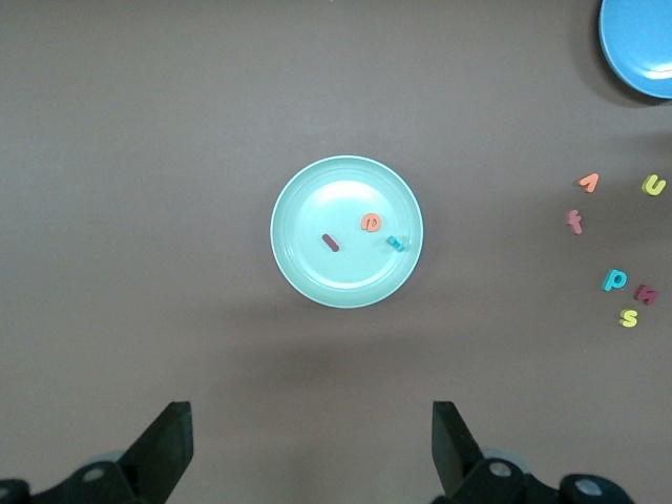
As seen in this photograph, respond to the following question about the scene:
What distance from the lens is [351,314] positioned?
56.3 centimetres

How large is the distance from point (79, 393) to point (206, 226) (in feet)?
0.991

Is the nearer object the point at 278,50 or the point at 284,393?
the point at 278,50

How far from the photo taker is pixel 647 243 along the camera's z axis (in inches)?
21.93

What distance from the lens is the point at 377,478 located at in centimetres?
59.3

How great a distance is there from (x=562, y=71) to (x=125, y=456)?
0.622m

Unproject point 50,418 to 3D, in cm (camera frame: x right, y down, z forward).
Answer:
(-41.0, 23.0, 57.4)

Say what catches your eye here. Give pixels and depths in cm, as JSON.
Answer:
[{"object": "green plate", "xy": [306, 278], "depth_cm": 54.0}]

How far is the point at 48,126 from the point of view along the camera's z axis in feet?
1.731

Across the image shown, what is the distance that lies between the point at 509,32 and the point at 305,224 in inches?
14.36

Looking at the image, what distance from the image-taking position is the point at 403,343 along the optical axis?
1.867 ft

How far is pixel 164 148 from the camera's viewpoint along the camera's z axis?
533mm

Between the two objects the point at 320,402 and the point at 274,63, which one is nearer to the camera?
the point at 274,63

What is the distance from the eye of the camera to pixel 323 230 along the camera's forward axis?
1.779 feet

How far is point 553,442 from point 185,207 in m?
0.622

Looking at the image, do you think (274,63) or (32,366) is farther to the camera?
(32,366)

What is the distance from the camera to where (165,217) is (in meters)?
0.544

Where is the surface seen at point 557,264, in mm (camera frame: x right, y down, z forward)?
(301, 10, 559)
